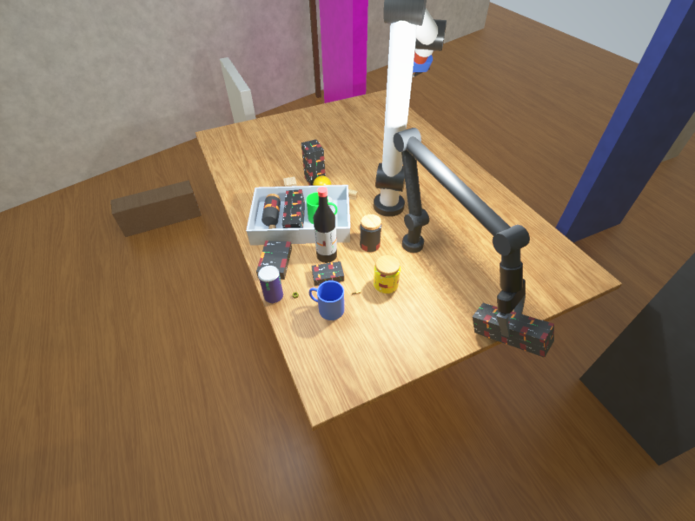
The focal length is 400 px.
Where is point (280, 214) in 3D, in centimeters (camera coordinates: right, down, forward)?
(-27.5, -19.0, 163.4)

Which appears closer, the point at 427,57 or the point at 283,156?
the point at 427,57

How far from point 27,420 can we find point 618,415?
2675 mm

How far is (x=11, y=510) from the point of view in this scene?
1.588 m

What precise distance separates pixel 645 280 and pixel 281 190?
2183 millimetres

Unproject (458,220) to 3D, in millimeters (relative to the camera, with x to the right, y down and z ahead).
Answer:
(443, -158, 1600)

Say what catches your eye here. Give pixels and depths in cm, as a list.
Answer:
- can (270,284): 125.4 cm
- jar (271,210): 155.2 cm
- box (519,330): 110.9 cm

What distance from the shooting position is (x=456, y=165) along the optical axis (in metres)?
1.861

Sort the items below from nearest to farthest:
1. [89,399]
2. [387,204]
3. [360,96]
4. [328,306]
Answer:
[328,306] < [387,204] < [89,399] < [360,96]

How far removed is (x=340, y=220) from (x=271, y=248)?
311 mm

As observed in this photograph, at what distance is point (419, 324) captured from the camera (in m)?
1.270

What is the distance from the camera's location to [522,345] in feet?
3.693

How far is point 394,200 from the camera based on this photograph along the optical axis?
1593 millimetres

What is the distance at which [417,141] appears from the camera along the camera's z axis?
1.237 m

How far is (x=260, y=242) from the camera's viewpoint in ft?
4.949

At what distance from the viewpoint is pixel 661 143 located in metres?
2.181

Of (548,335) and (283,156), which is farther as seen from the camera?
(283,156)

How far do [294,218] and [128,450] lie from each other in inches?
49.72
